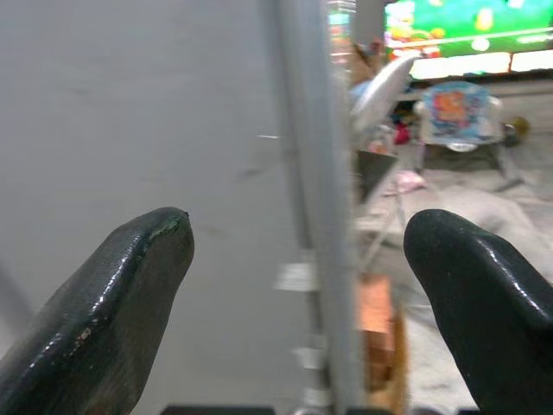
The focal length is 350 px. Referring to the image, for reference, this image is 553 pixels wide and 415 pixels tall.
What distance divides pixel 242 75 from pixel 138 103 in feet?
0.306

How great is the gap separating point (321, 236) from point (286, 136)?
0.100 meters

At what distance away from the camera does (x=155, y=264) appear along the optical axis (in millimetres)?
75

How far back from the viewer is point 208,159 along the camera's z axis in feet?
1.002

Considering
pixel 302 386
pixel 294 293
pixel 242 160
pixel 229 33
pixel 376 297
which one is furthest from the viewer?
pixel 376 297

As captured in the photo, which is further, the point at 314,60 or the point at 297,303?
the point at 297,303

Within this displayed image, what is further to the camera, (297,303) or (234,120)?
(297,303)

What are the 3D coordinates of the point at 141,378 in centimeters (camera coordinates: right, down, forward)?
(-2.8, 3.5, 7.2)

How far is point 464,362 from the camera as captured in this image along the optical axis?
0.078 meters

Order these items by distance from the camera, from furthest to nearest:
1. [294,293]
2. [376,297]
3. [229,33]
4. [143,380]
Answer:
[376,297] → [294,293] → [229,33] → [143,380]

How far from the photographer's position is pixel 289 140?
0.943ft

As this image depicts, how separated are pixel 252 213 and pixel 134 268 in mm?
259

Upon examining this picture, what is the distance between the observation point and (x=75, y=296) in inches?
2.37

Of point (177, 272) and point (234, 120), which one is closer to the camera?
point (177, 272)

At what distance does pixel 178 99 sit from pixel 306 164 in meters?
0.116

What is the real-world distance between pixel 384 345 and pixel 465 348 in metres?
0.856

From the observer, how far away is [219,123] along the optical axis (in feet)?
0.940

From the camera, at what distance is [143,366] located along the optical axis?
73 millimetres

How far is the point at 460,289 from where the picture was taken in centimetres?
7.9

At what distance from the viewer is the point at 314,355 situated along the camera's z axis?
0.414m

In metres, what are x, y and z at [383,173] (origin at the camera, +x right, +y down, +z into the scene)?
(0.324, -0.103, 1.104)

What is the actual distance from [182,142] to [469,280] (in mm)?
267

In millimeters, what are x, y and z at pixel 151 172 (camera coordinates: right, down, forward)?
(-117, -31, 324)
